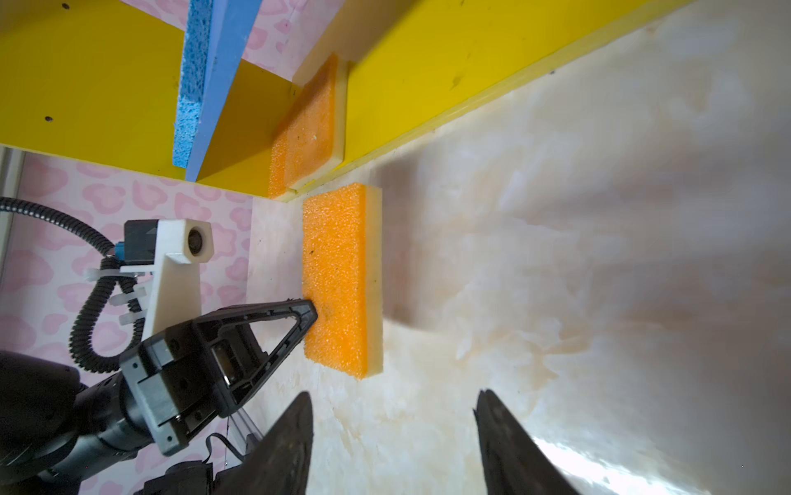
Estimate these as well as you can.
If the arm is centered on the orange sponge near (342, 215) and needs to be centered on the blue sponge near (199, 17), does it move right or left in the camera view? Answer: left
If the blue sponge near (199, 17) slid steadily rightward across the picture while the orange sponge near (342, 215) stayed put, would their side-to-side gap shrink at first? Answer: yes
Sorting by position in the frame with the highest in the image listed first, which of the blue sponge near (199, 17) or the orange sponge near (342, 215) comes first? Answer: the blue sponge
